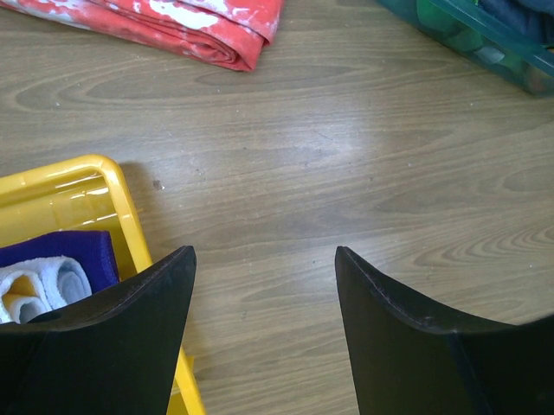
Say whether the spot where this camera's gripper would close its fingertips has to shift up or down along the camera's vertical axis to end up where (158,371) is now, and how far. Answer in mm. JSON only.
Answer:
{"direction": "down", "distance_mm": 31}

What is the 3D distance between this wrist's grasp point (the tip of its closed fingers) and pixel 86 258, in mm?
172

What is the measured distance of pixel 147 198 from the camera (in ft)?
1.030

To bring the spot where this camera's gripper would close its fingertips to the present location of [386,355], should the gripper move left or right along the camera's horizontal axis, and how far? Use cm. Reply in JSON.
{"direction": "right", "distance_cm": 3.2}

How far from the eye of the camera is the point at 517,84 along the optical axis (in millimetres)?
370

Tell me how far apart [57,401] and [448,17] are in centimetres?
37.8

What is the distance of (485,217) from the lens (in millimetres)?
382

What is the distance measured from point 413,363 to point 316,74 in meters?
0.315

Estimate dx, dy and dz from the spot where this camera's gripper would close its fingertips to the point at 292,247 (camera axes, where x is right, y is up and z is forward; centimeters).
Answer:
(1.9, -1.8, 19.4)

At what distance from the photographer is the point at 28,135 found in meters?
0.292

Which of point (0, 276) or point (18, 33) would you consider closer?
point (0, 276)

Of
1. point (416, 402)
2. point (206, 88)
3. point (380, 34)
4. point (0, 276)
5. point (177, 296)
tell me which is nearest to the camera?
point (416, 402)

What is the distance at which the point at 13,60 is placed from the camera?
28.5cm

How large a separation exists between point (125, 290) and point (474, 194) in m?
0.388

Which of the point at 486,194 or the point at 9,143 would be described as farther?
the point at 486,194

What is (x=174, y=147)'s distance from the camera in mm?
315

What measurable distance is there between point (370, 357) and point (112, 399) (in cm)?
6.7

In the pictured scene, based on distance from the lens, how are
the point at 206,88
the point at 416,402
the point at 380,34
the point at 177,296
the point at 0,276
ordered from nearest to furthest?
1. the point at 416,402
2. the point at 177,296
3. the point at 0,276
4. the point at 206,88
5. the point at 380,34

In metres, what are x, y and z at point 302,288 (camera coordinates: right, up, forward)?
(0.024, -0.079, 0.349)

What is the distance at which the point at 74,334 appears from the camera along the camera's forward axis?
0.203 feet

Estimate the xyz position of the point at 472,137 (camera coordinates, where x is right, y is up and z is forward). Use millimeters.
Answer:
(213, 81, 370)

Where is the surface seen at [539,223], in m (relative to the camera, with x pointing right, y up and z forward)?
(0.308, -0.014, 0.396)

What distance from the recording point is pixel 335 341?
0.361 meters

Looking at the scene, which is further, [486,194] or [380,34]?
[486,194]

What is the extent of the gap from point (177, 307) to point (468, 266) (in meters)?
0.364

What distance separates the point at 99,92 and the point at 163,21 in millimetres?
86

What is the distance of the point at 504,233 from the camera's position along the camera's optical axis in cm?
38.8
